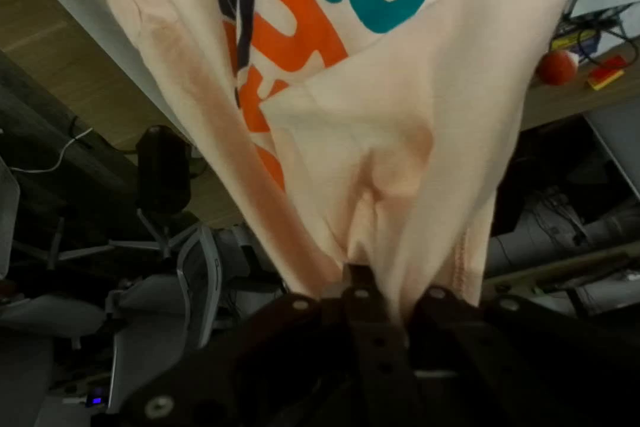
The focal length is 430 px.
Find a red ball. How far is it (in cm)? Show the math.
Pixel: (558, 66)
Edge pixels: (557, 50), (557, 85)
Size in pixels = 85 − 50 = 35 px
Actual size ≈ 7.3 cm
Distance from the camera = focal length × actual size ÷ size in pixels = 430 × 7.3 ÷ 35 = 89.7 cm
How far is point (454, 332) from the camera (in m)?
0.10
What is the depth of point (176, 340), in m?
2.40
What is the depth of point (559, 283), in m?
2.43
